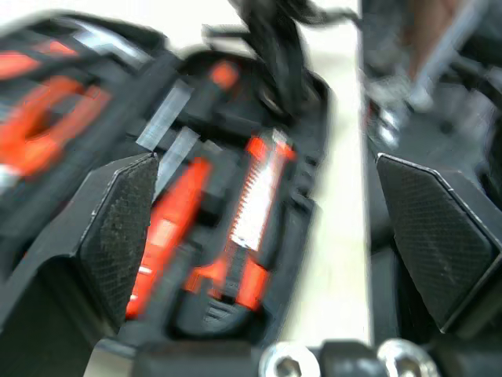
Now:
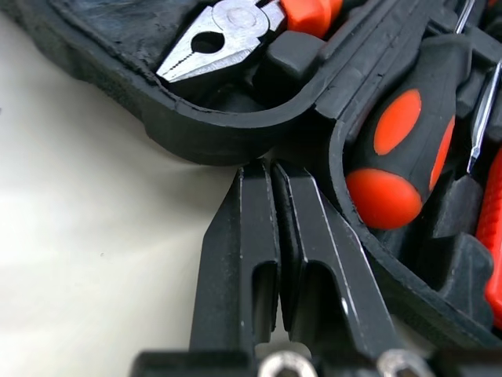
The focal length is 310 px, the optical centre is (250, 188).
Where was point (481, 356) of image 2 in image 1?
on the gripper
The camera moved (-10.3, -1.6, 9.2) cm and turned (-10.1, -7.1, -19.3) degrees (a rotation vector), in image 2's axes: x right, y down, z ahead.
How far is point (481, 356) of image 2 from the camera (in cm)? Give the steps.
Match in image 1: it moves with the camera, so can't triangulate
Depth by eye ≈ 4.9 cm
